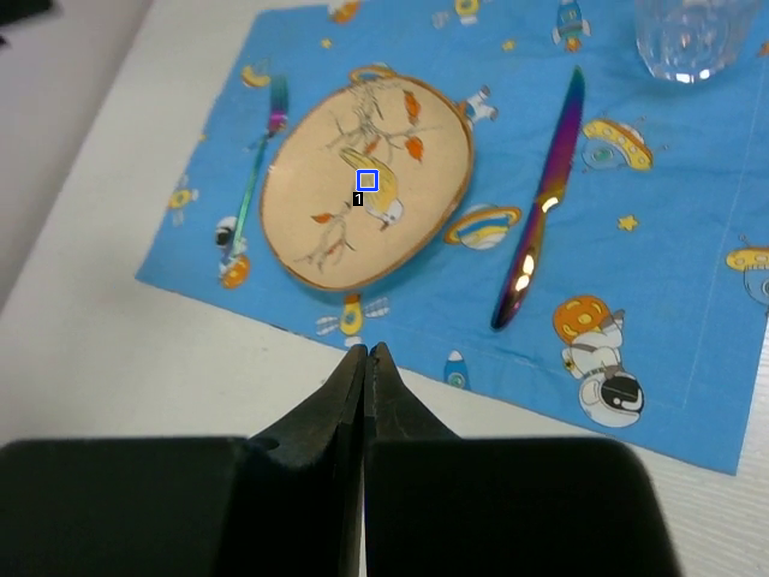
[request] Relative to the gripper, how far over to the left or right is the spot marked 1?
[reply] left by 11 mm
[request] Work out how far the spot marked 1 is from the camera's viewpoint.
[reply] 413 mm
